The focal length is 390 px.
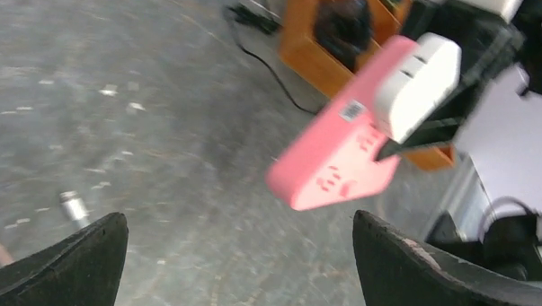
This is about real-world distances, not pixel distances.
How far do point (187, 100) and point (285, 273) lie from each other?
0.194 meters

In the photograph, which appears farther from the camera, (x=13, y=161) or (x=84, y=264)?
(x=13, y=161)

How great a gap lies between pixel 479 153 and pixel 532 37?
0.498m

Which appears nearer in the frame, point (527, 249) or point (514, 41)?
point (514, 41)

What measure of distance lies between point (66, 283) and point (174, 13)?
328 millimetres

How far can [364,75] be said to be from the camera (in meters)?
0.286

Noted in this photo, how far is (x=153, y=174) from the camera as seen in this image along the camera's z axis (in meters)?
0.312

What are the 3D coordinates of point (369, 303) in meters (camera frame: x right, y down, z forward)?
(0.032, 0.049, 0.127)

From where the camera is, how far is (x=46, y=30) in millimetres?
280

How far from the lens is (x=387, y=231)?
0.384 ft

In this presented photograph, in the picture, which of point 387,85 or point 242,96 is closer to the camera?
point 387,85

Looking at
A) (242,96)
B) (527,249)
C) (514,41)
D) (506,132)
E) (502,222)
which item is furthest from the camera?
(506,132)

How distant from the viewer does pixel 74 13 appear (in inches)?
11.79

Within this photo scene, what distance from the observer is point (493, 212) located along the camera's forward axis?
32.82 inches

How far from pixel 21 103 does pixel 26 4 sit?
0.079 m

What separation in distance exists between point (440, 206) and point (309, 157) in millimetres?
479

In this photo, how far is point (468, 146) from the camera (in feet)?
2.666

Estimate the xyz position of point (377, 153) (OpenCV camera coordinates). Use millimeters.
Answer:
(81, 0, 305)

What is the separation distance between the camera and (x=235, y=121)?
39.1 centimetres

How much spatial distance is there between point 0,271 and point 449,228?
2.211 feet

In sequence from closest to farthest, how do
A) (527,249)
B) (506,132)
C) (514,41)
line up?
(514,41) → (527,249) → (506,132)

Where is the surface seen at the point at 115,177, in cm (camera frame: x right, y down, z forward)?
(-11.9, 1.8, 28.9)

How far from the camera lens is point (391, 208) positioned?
1.825ft
